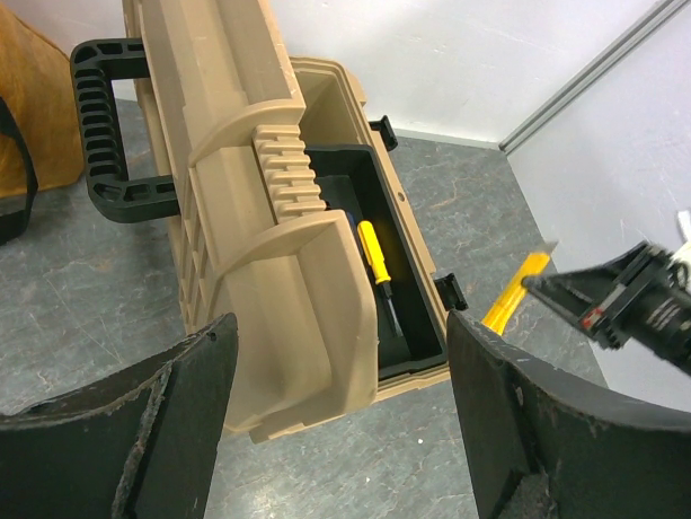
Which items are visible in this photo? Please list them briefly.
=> Toolbox, black tray, yellow-handled tools, robotic gripper, brown bag
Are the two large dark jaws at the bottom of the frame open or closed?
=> They are open.
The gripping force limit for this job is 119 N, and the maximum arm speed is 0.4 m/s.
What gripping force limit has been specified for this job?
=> The specified gripping force limit is 119 N.
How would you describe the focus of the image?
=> The toolbox is reasonably sharp, while the dark gripper at the right edge and the yellow item it holds appear somewhat blurred.
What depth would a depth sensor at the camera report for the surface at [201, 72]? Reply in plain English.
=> The scene depth at the surface at [201, 72] is 20.9 cm.
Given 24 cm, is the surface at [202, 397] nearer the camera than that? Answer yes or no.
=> yes
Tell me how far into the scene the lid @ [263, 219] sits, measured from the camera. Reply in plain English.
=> The distance between the lens and the lid @ [263, 219] is 18.3 cm.
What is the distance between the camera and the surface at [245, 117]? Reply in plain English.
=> The camera is separated from the surface at [245, 117] by 18.1 cm.
